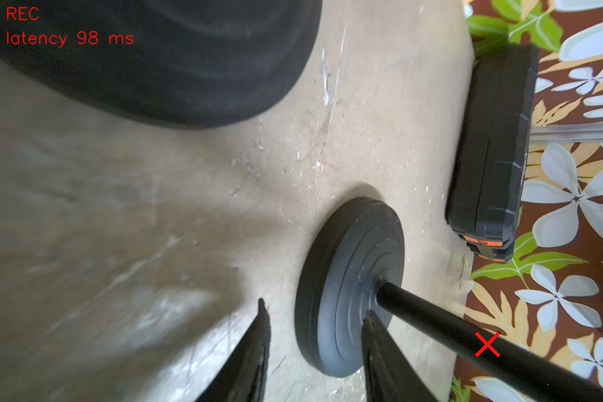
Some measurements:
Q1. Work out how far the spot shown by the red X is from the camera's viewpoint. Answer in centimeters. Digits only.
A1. 10.5

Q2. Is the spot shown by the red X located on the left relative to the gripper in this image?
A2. no

